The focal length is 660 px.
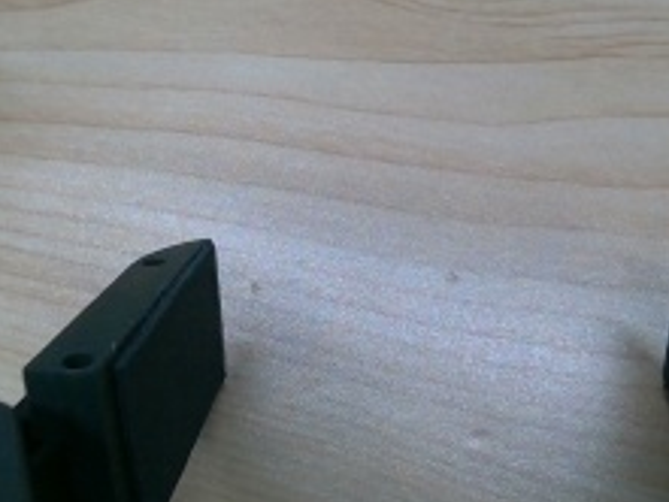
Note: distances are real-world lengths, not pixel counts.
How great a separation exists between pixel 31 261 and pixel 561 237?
0.090 metres

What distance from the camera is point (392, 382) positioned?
0.328ft

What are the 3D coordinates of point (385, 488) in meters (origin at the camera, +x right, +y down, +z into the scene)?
(0.007, 0.034, 0.092)

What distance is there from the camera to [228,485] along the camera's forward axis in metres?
0.095

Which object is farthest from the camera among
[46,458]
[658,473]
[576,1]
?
[576,1]

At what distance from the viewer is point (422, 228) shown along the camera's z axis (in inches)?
4.45

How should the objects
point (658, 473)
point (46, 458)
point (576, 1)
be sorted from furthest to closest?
point (576, 1)
point (658, 473)
point (46, 458)

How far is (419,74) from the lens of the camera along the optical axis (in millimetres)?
131

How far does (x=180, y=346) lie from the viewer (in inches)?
3.06

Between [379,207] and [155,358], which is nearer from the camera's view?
[155,358]

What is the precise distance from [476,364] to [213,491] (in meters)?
0.043

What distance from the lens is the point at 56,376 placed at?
0.204 feet

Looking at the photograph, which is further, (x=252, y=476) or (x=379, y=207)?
(x=379, y=207)

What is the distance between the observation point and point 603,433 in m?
0.093

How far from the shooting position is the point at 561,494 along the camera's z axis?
9.0cm

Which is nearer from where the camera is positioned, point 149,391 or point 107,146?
point 149,391

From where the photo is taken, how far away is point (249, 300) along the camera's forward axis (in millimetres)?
109

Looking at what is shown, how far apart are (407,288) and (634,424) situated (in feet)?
0.133

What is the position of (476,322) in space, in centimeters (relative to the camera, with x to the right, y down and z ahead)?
(2.3, 1.1, 10.4)

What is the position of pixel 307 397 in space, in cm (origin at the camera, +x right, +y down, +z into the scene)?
(-0.4, 2.2, 10.0)

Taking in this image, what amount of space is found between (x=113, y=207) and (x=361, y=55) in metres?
0.057

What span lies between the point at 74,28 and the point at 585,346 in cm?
12.1

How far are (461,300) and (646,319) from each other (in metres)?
0.030
